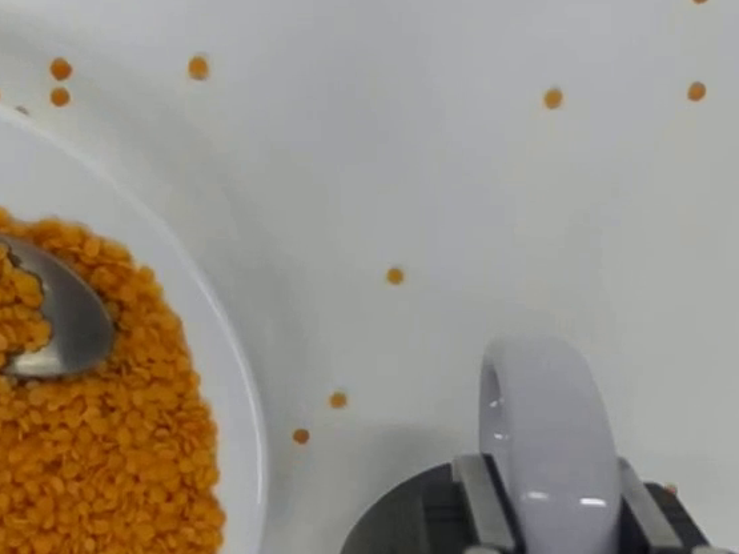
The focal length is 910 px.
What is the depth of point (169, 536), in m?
0.23
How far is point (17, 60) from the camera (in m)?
0.21
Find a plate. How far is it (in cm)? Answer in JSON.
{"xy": [241, 461], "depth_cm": 22.7}
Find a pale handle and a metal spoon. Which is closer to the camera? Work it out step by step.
Pale handle: pixel (557, 421), depth: about 15.4 cm
Metal spoon: pixel (79, 318), depth: about 21.6 cm
Comparison: 15.4 < 21.6
Closer to the camera: pale handle
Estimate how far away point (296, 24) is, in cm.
21.3
